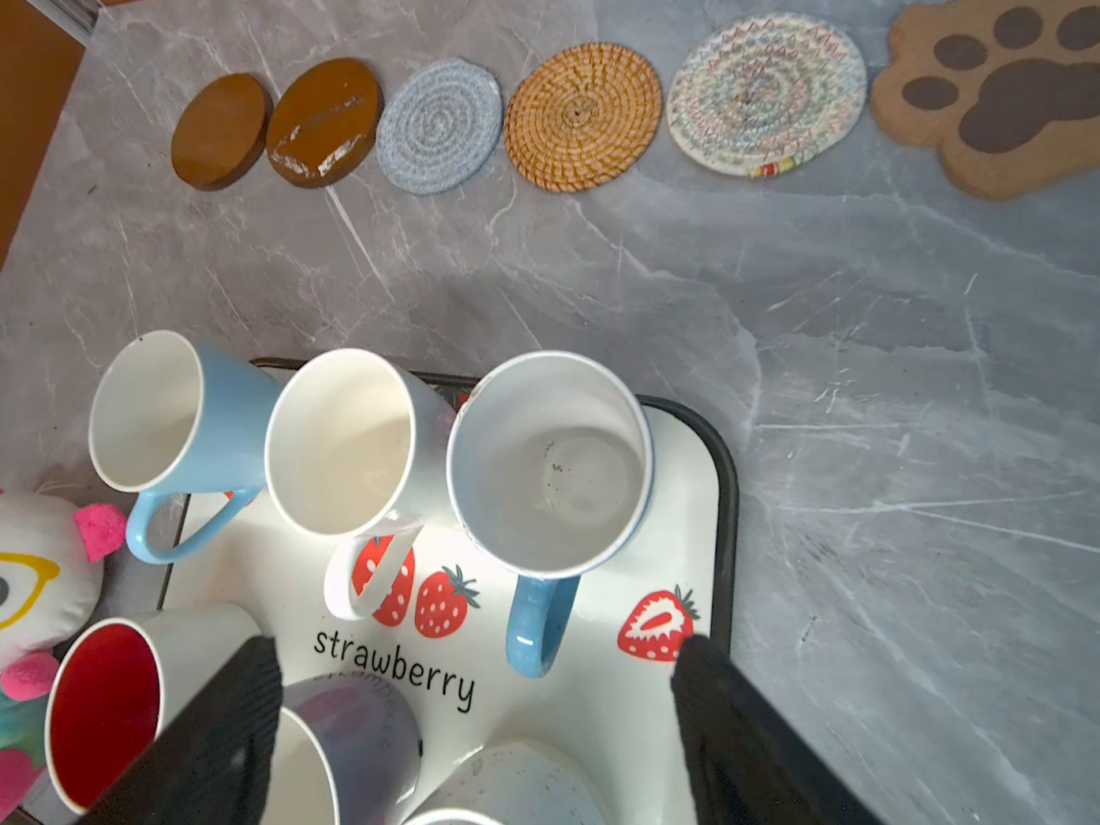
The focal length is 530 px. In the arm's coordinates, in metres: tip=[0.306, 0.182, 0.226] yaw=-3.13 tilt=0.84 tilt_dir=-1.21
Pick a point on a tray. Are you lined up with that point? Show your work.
Tray: at (600, 708)
Where the gripper would land if it went straight down: (623, 582)
Error right in the image ≈ -0.016 m
Error up in the image ≈ -0.057 m
Image right, in the arm's axes = (cos(yaw), sin(yaw)) = (cos(-3.13), sin(-3.13)) = (-1.000, -0.012)
Image up, in the arm's axes = (-sin(yaw), cos(yaw)) = (0.012, -1.000)
Move = error right × image right + error up × image up = -0.016 × (-1.000, -0.012) + (-0.057) × (0.012, -1.000) = (0.015, 0.057) m
Goal = tip + move = (0.306, 0.182) + (0.015, 0.057) = (0.321, 0.239) m
Length of the move = √(0.015² + 0.057²) = 0.059 m
Lined up (within 0.02 m)? 0.059 ≥ 0.02, so no
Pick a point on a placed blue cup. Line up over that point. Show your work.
Placed blue cup: at (200, 416)
Where the gripper would land if it went straight down: (623, 582)
Error right in the image ≈ -0.192 m
Error up in the image ≈ 0.077 m
Image right, in the arm's axes = (cos(yaw), sin(yaw)) = (cos(-3.13), sin(-3.13)) = (-1.000, -0.012)
Image up, in the arm's axes = (-sin(yaw), cos(yaw)) = (0.012, -1.000)
Move = error right × image right + error up × image up = -0.192 × (-1.000, -0.012) + 0.077 × (0.012, -1.000) = (0.193, -0.075) m
Goal = tip + move = (0.306, 0.182) + (0.193, -0.075) = (0.499, 0.107) m
Length of the move = √(0.193² + (-0.075)²) = 0.207 m
Lined up already (within 0.02 m)? 0.207 ≥ 0.02, so no
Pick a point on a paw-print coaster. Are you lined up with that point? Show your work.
Paw-print coaster: at (1015, 80)
Where the gripper would land if it went straight down: (623, 582)
Error right in the image ≈ 0.218 m
Error up in the image ≈ 0.228 m
Image right, in the arm's axes = (cos(yaw), sin(yaw)) = (cos(-3.13), sin(-3.13)) = (-1.000, -0.012)
Image up, in the arm's axes = (-sin(yaw), cos(yaw)) = (0.012, -1.000)
Move = error right × image right + error up × image up = 0.218 × (-1.000, -0.012) + 0.228 × (0.012, -1.000) = (-0.215, -0.231) m
Goal = tip + move = (0.306, 0.182) + (-0.215, -0.231) = (0.091, -0.049) m
Length of the move = √((-0.215)² + (-0.231)²) = 0.316 m
Lined up (within 0.02 m)? 0.316 ≥ 0.02, so no
